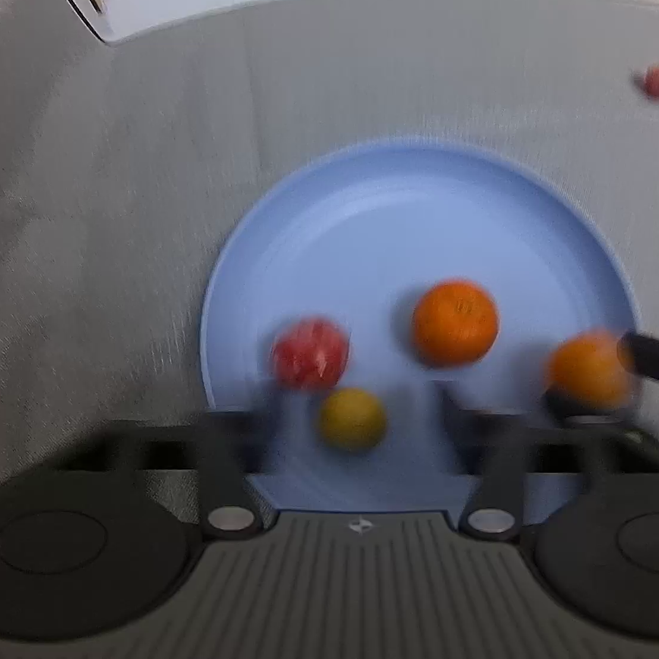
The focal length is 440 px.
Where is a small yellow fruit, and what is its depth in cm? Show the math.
Location: (352, 416)
Endpoints: (320, 415), (386, 424)
Size in pixels = √((386 − 320)² + (424 − 415)²) = 67 px
Physical size ≈ 2.6 cm
Distance = focal length × physical size ÷ size in pixels = 440 × 2.6 ÷ 67 = 17.1 cm
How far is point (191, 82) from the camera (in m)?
0.274
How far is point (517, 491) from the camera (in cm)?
6.7
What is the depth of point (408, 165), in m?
0.221
